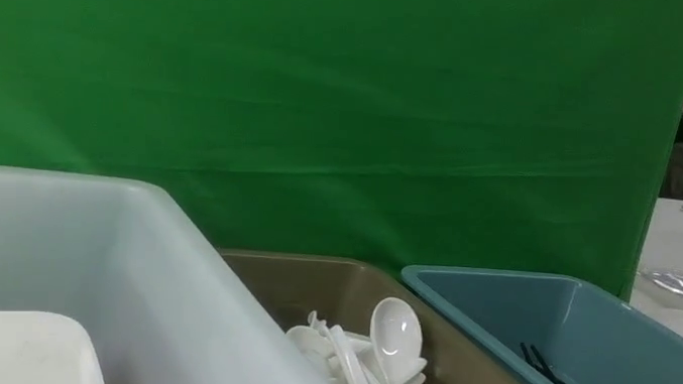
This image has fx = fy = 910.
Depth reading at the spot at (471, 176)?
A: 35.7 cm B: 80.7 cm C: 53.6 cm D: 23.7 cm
B: 80.7 cm
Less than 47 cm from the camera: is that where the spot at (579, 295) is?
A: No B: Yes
A: No
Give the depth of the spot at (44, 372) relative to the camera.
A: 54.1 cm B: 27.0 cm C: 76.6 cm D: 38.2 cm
A: 54.1 cm
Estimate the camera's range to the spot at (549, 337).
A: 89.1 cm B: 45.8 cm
A: 89.1 cm
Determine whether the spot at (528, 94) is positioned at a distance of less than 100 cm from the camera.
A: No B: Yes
B: Yes
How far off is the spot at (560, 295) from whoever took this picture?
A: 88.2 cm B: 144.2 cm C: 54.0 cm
A: 88.2 cm
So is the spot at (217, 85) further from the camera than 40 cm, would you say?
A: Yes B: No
A: Yes
